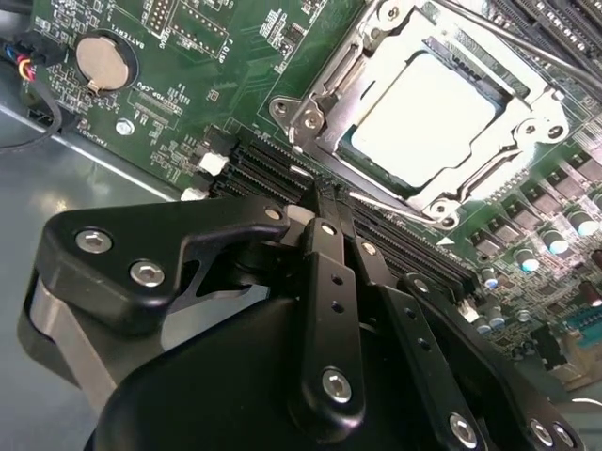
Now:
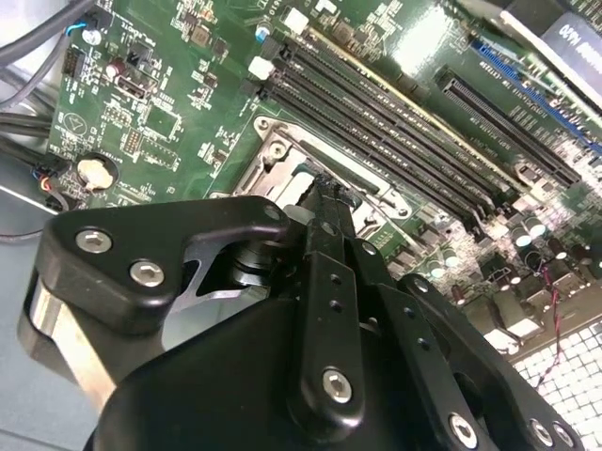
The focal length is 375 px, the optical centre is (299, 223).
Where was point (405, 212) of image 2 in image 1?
[560, 132]
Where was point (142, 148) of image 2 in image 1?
[175, 22]
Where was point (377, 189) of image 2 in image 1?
[527, 91]
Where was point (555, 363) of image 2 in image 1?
out of view
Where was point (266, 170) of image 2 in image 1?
[366, 54]
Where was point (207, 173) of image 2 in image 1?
[270, 65]
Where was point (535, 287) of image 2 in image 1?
out of view
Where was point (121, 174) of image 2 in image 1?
[141, 68]
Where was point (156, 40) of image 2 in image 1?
out of view
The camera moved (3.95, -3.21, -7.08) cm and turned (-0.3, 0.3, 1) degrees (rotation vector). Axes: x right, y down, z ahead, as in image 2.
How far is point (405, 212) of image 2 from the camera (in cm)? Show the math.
Same point in image 1: (560, 132)
Lens distortion: small
Without the rotation = (560, 132) rotated by (0.3, -0.3, -1) degrees = (556, 126)
Disparity in x = 556 - 405 = 151 px
Pixels from centre = 556 - 299 = 257 px
Depth = (focal length × move right - pixels from centre × move ahead) / disparity = (375 × 3.95 - 257 × (-7.08)) / 151 = (1481.25 - (-1819.56)) / 151 = 3300.81 / 151 = 21.9 cm
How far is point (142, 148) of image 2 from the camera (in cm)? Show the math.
Same point in image 1: (175, 22)
Lens distortion: small
Without the rotation = (175, 22) rotated by (0.3, -0.3, -1) degrees = (169, 21)
Disparity in y = 21 - 148 = -127 px
Pixels from centre = 21 - 223 = -202 px
Depth = (focal length × move down - pixels from centre × move ahead) / disparity = (375 × (-3.21) - (-202) × (-7.08)) / (-127) = (-1203.75 - 1430.16) / (-127) = -2633.91 / (-127) = 20.7 cm
